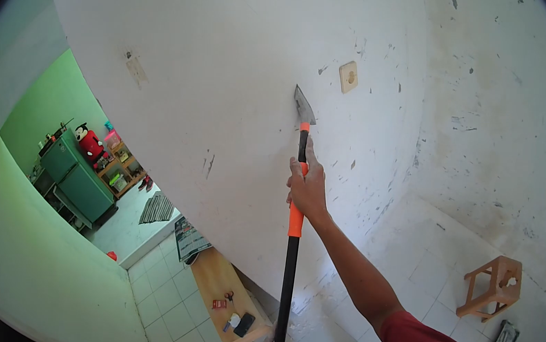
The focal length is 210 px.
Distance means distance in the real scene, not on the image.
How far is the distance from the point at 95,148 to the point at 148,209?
4.167 ft

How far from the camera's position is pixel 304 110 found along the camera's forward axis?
462 millimetres

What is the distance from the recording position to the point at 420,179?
1534 millimetres

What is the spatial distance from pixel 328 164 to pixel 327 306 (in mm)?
1135

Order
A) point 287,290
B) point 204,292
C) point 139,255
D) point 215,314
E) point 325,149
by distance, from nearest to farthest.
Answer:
point 287,290, point 325,149, point 215,314, point 204,292, point 139,255

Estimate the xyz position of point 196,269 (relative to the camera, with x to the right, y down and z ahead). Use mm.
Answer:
(-554, 696, 1336)

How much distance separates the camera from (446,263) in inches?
45.41

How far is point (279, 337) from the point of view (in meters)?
0.323

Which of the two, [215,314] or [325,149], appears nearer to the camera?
[325,149]

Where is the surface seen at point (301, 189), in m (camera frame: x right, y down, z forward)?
(0.052, 0.033, 0.382)

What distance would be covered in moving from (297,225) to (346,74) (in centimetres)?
42.8

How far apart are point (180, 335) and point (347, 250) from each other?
5.864 feet

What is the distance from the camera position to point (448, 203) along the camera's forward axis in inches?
52.59

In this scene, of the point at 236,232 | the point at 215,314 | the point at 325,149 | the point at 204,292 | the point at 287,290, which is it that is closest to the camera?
the point at 287,290

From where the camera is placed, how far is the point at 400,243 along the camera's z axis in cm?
141.8

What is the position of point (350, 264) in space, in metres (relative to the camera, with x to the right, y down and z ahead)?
(0.146, 0.173, 0.350)

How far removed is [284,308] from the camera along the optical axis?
34.3cm

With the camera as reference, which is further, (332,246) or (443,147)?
(443,147)

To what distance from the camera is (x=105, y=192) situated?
7.611 ft

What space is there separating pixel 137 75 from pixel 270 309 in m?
1.559

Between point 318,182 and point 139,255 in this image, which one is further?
point 139,255

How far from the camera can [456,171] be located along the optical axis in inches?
45.71

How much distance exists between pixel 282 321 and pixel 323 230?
0.199 metres
